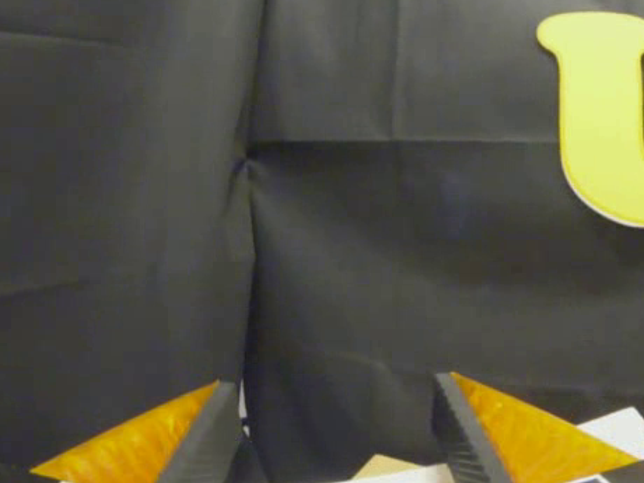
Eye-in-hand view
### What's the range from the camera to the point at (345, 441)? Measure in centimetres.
about 81.7 centimeters

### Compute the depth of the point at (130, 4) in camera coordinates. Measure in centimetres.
about 59.6 centimeters

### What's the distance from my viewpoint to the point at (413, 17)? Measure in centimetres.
about 64.9 centimeters

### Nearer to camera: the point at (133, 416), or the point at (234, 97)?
the point at (133, 416)

